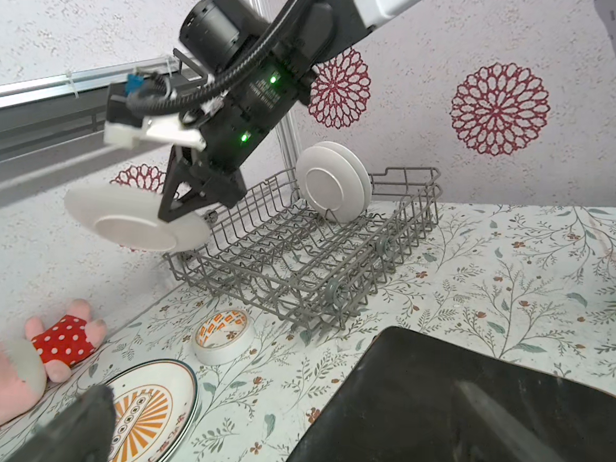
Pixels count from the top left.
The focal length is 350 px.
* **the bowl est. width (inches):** 3.6
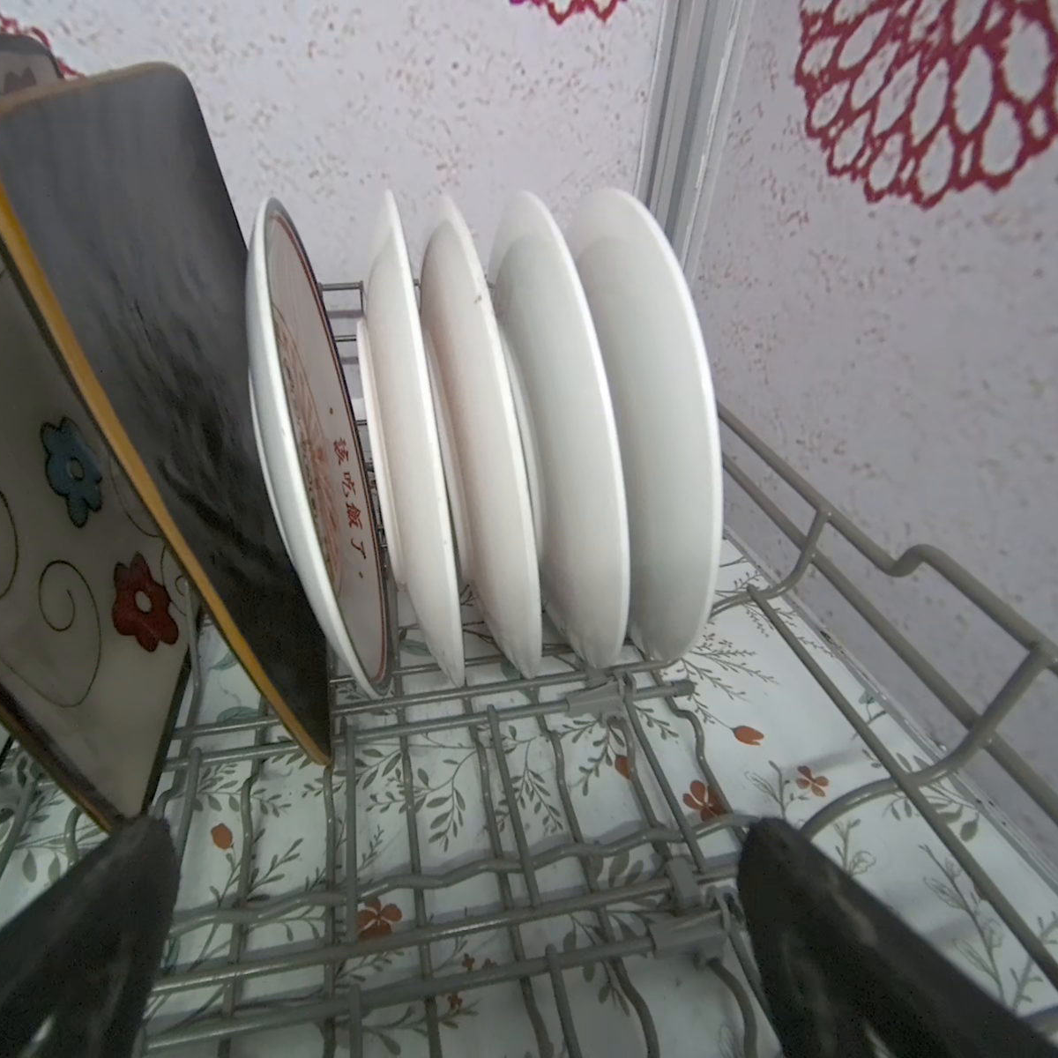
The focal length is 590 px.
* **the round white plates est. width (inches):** 0.9
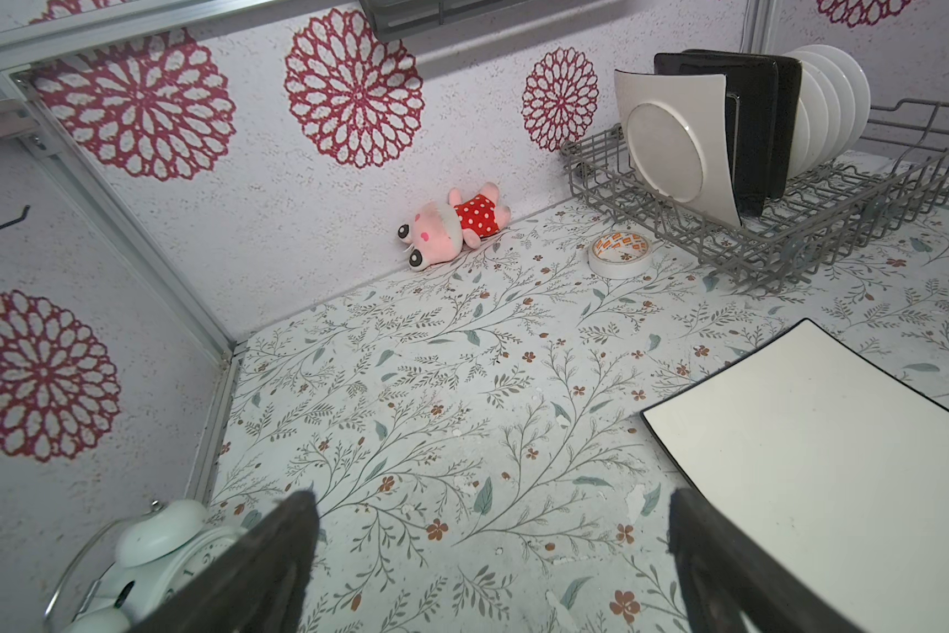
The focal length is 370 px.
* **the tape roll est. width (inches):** 3.5
